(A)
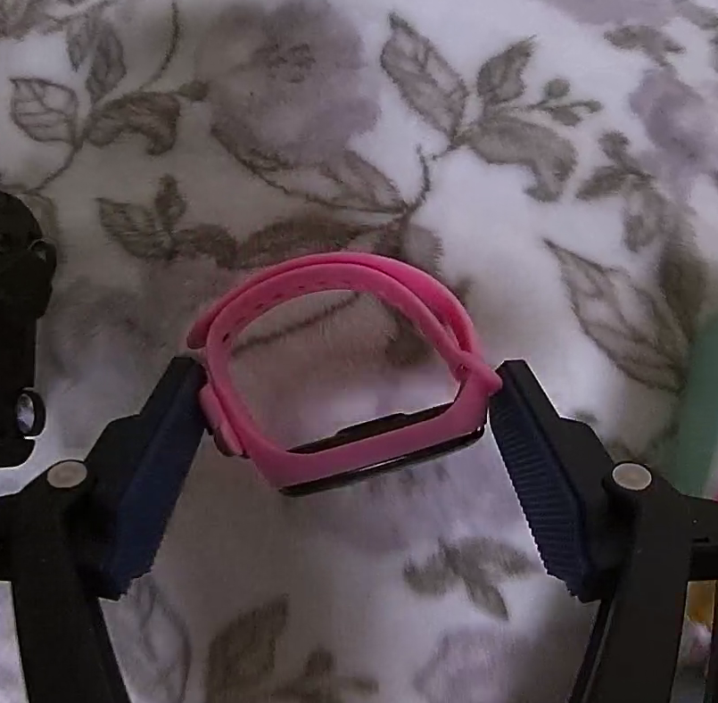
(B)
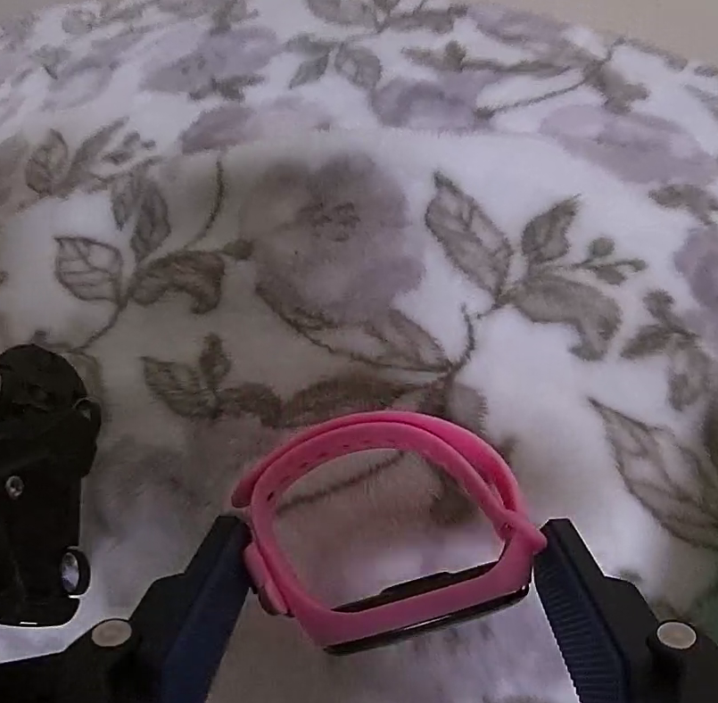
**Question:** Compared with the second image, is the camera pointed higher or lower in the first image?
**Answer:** Lower.

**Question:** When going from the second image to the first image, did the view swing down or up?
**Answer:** Down.

